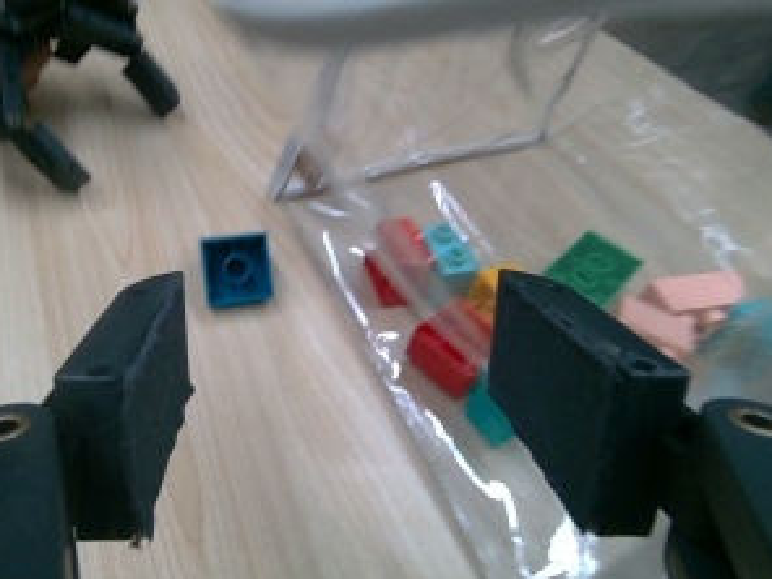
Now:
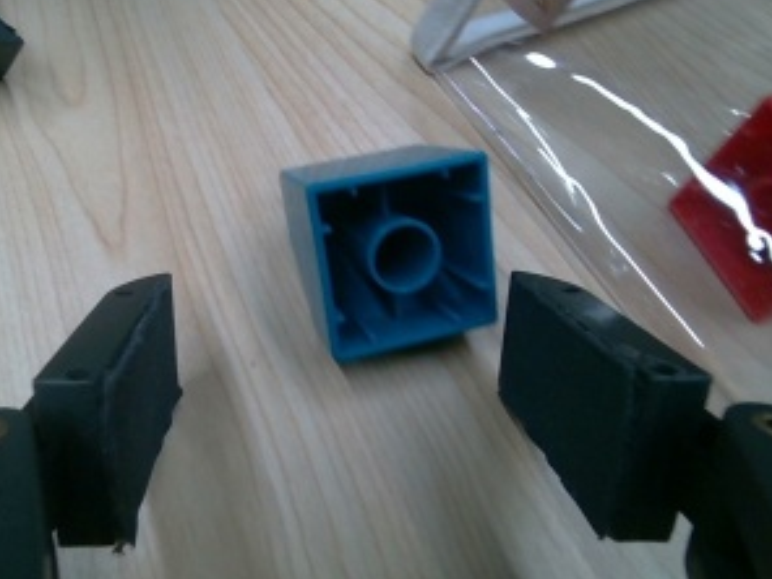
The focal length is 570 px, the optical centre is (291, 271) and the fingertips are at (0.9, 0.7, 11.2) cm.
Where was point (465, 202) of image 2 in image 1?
[260, 249]
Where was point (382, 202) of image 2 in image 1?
[231, 249]
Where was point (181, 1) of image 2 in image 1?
[163, 160]
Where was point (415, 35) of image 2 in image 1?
[268, 186]
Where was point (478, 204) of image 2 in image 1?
[264, 250]
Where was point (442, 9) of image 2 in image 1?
[277, 176]
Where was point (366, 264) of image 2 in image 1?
[222, 271]
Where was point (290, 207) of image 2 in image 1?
[199, 252]
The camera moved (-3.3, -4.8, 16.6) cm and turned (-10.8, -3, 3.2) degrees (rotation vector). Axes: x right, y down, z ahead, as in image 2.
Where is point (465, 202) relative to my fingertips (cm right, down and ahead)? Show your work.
In image 1: (260, 249)
Lens distortion: small
With the camera's turn undone = (260, 249) rotated by (10.8, 3, -3.2) degrees = (285, 140)
Shift in x = 285 - 465 = -180 px
Pixels from centre = 285 - 291 = -6 px
Depth = (focal length * move right - pixels from centre * move ahead) / shift = (570 * (-3.3) - (-6) * 16.6) / (-180) = (-1881 - (-99.6)) / (-180) = -1781.4 / (-180) = 9.9 cm
Right of the camera = (x - centre x) * depth / focal length = (465 - 291) * 9.9 / 570 = 3.0 cm
Down from the camera = (y - centre y) * depth / focal length = (202 - 271) * 9.9 / 570 = -1.2 cm
From the fingertips = (right, down, depth) - fingertips = (3.0, -1.2, 9.9) - (0.9, 0.7, 11.2) = (2.1, -1.9, -1.3) cm
Between the fingers? no
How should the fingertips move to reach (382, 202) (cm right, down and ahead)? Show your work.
In image 1: (231, 249)
Lens distortion: small
With the camera's turn undone = (231, 249) rotated by (10.8, 3, -3.2) degrees = (256, 142)
Shift in x = 256 - 382 = -126 px
Pixels from centre = 256 - 291 = -35 px
Depth = (focal length * move right - pixels from centre * move ahead) / shift = (570 * (-3.3) - (-35) * 16.6) / (-126) = (-1881 - (-581)) / (-126) = -1300 / (-126) = 10.3 cm
Right of the camera = (x - centre x) * depth / focal length = (382 - 291) * 10.3 / 570 = 1.6 cm
Down from the camera = (y - centre y) * depth / focal length = (202 - 271) * 10.3 / 570 = -1.2 cm
From the fingertips = (right, down, depth) - fingertips = (1.6, -1.2, 10.3) - (0.9, 0.7, 11.2) = (0.7, -1.9, -0.9) cm
Between the fingers? no
